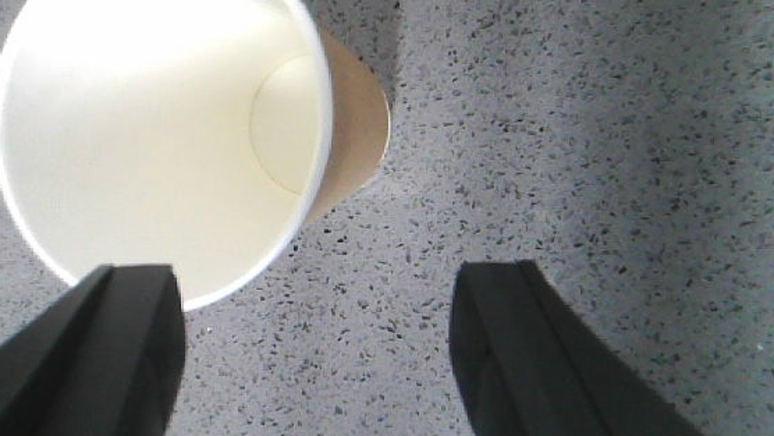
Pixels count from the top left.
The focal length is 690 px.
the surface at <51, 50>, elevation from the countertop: 12.1 cm
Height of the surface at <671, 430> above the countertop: 18.9 cm
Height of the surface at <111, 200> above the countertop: 10.6 cm
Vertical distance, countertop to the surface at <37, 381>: 20.5 cm
